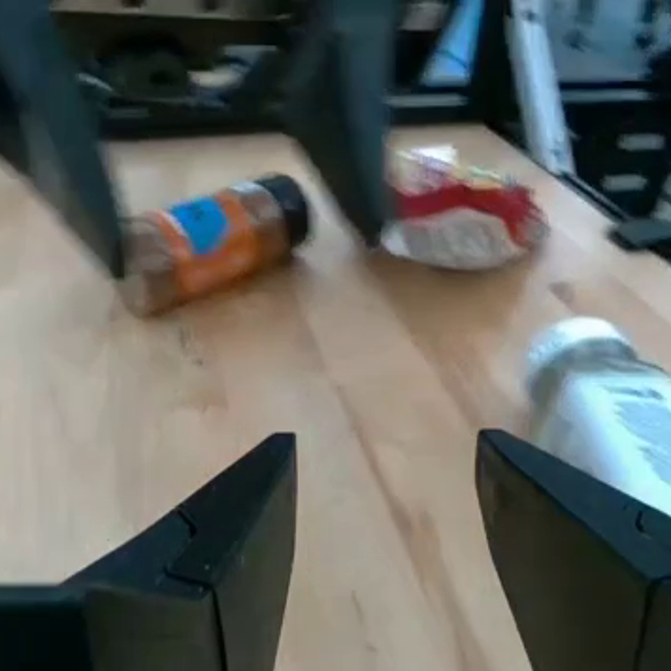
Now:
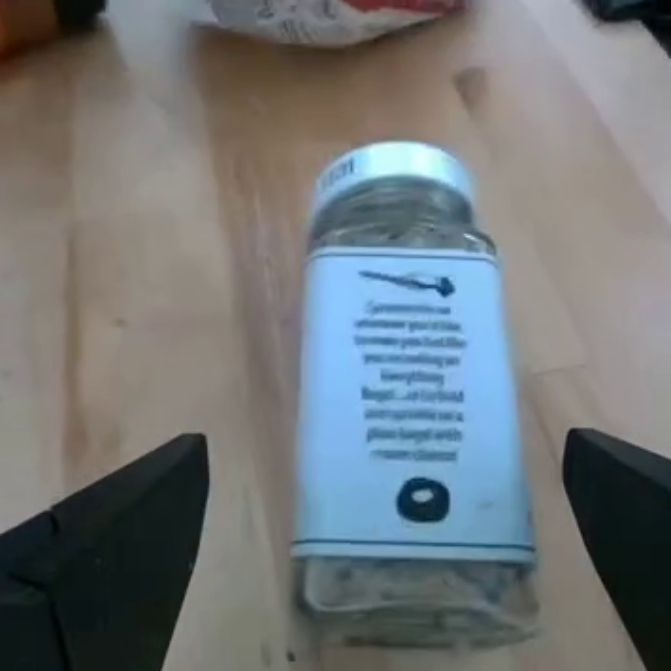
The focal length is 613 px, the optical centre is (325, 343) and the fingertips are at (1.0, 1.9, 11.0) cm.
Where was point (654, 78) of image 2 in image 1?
out of view
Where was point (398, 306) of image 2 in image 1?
[633, 405]
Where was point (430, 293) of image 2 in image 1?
[647, 397]
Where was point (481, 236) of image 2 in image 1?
[654, 366]
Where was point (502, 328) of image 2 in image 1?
out of view
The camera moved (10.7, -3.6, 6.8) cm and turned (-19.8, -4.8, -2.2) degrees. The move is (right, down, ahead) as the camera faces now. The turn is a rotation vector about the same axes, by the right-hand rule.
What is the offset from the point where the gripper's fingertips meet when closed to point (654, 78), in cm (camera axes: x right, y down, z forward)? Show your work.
Same point in image 1: out of view, so can't triangulate
Depth ≈ 23.4 cm
Right of the camera ≈ 12.7 cm
Down from the camera ≈ -10.3 cm
From the fingertips = (right, down, depth) - fingertips = (12.7, -10.3, 23.4) - (1.0, 1.9, 11.0) = (11.7, -12.2, 12.4) cm
Between the fingers? no
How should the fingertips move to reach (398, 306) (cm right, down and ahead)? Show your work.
Same point in image 1: (633, 405)
Lens distortion: small
Corrected for the turn = (633, 405) rotated by (19.8, 4.8, 2.2) degrees = (710, 202)
Parallax in x = 710 - 398 = 312 px
Pixels from centre = 710 - 325 = 385 px
Depth = (focal length × move right - pixels from centre × move ahead) / parallax = (613 × 10.7 - 385 × 6.8) / 312 = (6559.1 - 2618) / 312 = 3941.1 / 312 = 12.6 cm
Right of the camera = (x - centre x) × depth / focal length = (398 - 325) × 12.6 / 613 = 1.5 cm
Down from the camera = (y - centre y) × depth / focal length = (306 - 343) × 12.6 / 613 = -0.8 cm
From the fingertips = (right, down, depth) - fingertips = (1.5, -0.8, 12.6) - (1.0, 1.9, 11.0) = (0.5, -2.7, 1.6) cm
Between the fingers? no
